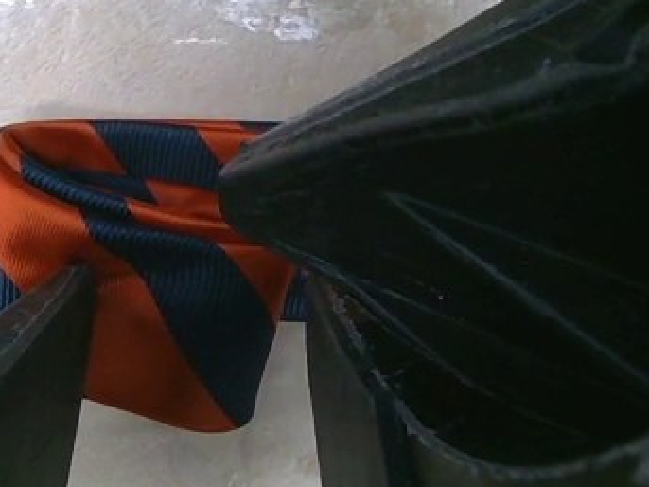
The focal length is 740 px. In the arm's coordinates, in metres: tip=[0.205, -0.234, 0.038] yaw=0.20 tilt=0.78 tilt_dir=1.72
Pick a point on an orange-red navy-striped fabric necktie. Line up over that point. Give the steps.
Orange-red navy-striped fabric necktie: at (108, 196)
Where the gripper would land: (196, 291)
Error right in the picture ≈ -0.017 m
Error up in the picture ≈ 0.020 m
Picture right, in the arm's axes = (cos(yaw), sin(yaw)) = (cos(0.20), sin(0.20)) = (0.980, 0.199)
Picture up, in the arm's axes = (-sin(yaw), cos(yaw)) = (-0.199, 0.980)
Move = error right × picture right + error up × picture up = -0.017 × (0.980, 0.199) + 0.020 × (-0.199, 0.980) = (-0.021, 0.016) m
Target = tip + move = (0.205, -0.234) + (-0.021, 0.016) = (0.184, -0.218) m
Length of the move = √((-0.021)² + 0.016²) = 0.026 m
Lined up before moving (within 0.02 m)? 0.026 ≥ 0.02, so no
